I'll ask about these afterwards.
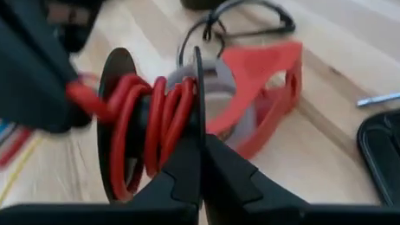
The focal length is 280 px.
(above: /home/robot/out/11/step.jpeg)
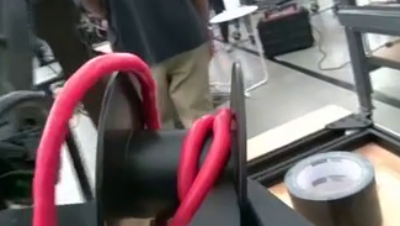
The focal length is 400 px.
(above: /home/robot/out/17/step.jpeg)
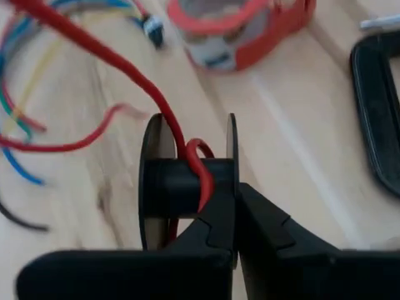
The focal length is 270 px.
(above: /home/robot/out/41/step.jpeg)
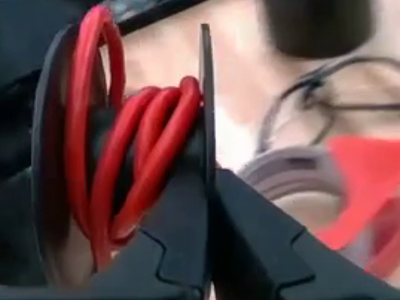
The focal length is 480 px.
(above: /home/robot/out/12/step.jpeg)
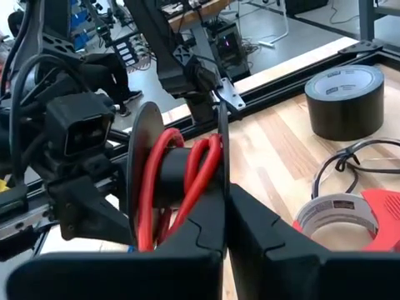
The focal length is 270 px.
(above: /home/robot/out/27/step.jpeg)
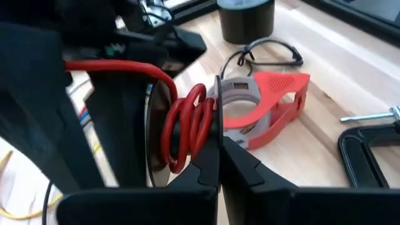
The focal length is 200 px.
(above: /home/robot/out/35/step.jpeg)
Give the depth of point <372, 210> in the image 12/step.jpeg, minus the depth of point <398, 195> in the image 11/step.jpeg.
6.4cm

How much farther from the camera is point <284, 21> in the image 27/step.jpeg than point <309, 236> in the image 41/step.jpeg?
342.4cm

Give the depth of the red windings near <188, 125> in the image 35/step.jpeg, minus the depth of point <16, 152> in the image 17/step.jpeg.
-12.6cm

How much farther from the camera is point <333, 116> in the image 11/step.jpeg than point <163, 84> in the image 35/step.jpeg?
13.1cm

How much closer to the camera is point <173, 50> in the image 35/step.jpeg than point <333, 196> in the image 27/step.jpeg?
14.9cm

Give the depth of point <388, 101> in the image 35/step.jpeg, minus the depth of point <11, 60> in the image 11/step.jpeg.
18.0cm

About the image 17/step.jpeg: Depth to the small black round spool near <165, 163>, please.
11.7cm

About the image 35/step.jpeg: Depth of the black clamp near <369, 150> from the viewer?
20.9cm

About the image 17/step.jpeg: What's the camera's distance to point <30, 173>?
23.9cm

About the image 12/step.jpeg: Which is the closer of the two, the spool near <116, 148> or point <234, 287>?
point <234, 287>

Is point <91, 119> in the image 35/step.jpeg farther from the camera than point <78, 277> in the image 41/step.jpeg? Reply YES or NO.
YES

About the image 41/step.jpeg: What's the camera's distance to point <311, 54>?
24.7cm

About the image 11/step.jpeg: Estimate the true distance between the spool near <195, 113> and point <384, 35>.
26.9cm

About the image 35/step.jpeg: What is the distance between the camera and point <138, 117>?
10.1cm

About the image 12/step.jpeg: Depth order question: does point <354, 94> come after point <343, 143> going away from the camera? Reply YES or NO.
YES

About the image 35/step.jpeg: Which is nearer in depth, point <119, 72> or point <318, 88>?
point <119, 72>

